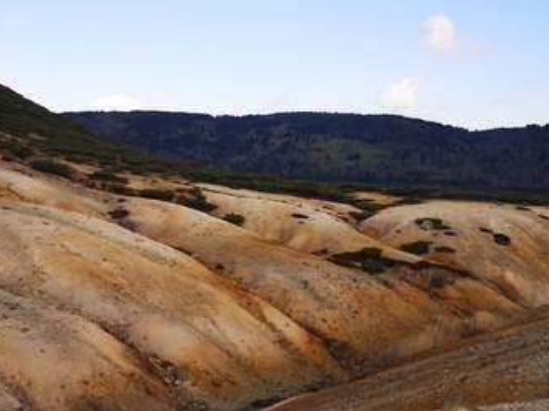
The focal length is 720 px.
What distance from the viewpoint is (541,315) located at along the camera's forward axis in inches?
1742

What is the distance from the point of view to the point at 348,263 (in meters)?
55.5

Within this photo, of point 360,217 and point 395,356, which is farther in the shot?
point 360,217

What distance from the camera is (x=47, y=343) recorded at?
33107 millimetres

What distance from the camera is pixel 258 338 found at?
137 ft

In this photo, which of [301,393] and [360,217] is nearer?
[301,393]

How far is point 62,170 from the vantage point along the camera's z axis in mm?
73817

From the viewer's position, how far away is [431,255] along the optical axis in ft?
207

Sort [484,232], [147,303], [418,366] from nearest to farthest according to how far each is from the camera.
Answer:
[418,366], [147,303], [484,232]

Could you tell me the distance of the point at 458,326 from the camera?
165 ft

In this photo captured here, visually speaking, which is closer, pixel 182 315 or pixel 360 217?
pixel 182 315

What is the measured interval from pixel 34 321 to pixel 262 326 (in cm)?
1393

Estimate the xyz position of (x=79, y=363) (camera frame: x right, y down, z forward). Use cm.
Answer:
(-892, 725, 3270)

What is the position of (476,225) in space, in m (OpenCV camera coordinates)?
(19.58, 2.00, 69.26)

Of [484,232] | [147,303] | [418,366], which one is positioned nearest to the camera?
[418,366]

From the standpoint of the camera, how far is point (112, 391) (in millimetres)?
32434

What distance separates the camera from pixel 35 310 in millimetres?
35874

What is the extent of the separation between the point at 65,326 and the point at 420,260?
1296 inches

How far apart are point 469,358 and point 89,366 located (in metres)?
17.4

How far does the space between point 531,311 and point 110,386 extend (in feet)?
106

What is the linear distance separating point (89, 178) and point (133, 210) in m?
15.0

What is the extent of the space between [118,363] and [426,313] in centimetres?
2517

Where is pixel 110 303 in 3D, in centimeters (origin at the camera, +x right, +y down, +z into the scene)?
(-902, 545, 3965)
